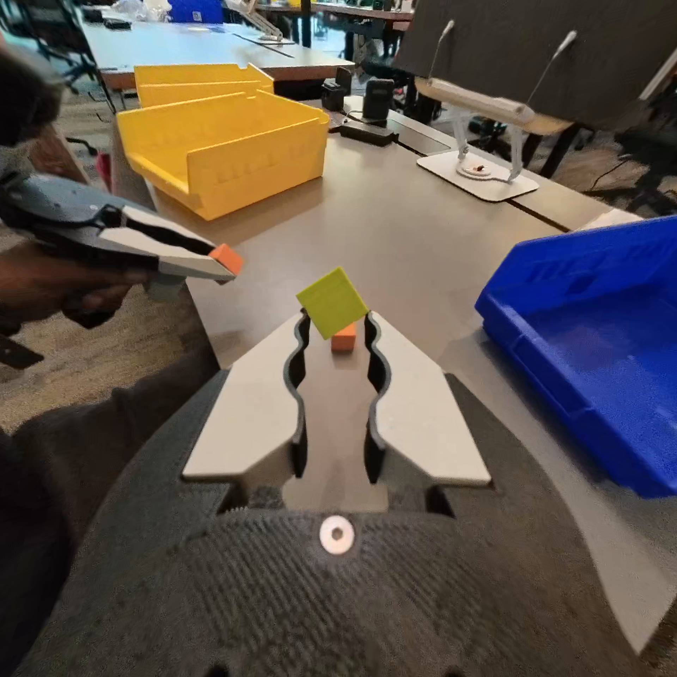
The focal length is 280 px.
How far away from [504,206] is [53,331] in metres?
1.56

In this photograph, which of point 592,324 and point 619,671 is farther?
point 592,324

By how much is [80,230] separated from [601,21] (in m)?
0.64

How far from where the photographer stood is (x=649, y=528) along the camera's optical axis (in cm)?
21.5

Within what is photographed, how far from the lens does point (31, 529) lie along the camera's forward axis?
211mm

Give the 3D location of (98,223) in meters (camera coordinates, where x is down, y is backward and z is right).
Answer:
(-0.090, -0.223, -0.189)

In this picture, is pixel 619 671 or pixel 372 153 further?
pixel 372 153

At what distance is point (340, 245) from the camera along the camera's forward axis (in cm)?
43.2

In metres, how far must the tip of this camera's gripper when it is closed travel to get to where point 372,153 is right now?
0.68

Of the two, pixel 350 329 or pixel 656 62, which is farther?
pixel 656 62

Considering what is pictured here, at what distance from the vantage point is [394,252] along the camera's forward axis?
426 mm

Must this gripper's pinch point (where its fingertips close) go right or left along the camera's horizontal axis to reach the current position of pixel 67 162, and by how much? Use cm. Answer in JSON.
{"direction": "left", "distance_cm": 151.7}

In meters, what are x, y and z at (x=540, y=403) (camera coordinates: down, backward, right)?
(0.064, -0.277, 0.197)

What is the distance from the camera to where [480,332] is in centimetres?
33.4

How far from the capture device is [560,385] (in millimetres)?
241

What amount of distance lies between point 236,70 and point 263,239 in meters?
0.66

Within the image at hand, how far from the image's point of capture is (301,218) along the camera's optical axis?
47.7 cm

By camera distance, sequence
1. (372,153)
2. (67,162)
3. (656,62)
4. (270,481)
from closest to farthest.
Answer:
1. (270,481)
2. (656,62)
3. (372,153)
4. (67,162)

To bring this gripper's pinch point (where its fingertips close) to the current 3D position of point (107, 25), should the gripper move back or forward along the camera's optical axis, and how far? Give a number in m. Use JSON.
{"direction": "forward", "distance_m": 1.046}

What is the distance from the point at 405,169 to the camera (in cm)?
62.8

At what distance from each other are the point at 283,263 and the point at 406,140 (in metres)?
0.59

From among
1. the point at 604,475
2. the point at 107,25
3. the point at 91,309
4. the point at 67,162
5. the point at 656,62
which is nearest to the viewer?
the point at 604,475

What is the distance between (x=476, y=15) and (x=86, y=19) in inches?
71.52

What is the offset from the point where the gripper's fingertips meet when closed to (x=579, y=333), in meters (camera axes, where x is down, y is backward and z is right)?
(0.008, -0.183, 0.284)

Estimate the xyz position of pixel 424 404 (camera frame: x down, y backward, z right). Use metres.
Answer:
(0.019, -0.081, 0.025)

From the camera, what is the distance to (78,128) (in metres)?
2.50

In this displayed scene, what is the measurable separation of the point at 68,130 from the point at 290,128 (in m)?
3.38
